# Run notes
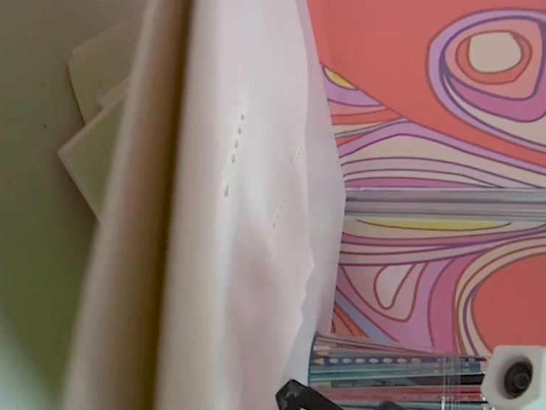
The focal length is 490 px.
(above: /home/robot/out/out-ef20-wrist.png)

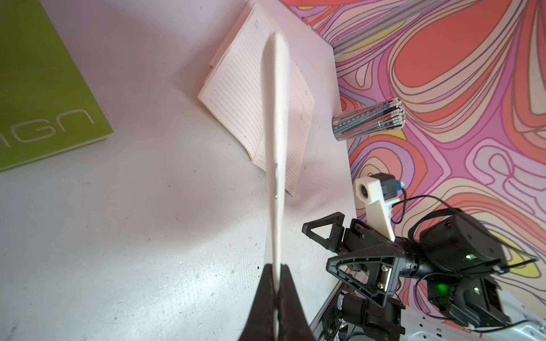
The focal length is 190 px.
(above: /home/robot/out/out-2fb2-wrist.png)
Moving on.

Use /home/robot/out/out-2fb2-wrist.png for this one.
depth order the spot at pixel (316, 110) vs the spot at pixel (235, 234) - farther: The spot at pixel (316, 110)
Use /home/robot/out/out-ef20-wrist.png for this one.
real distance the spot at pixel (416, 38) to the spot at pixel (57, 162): 21.0 inches
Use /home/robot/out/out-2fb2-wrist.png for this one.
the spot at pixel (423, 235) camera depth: 11.4 inches
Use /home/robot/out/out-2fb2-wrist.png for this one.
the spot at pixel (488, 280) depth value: 11.3 inches
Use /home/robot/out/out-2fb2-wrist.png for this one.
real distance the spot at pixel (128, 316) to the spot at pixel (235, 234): 5.6 inches
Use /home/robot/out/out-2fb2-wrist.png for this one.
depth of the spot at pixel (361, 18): 24.8 inches
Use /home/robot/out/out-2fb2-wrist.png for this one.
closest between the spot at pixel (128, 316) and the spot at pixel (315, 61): The spot at pixel (128, 316)
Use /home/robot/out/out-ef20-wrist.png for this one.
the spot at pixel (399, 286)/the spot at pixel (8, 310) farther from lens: The spot at pixel (399, 286)
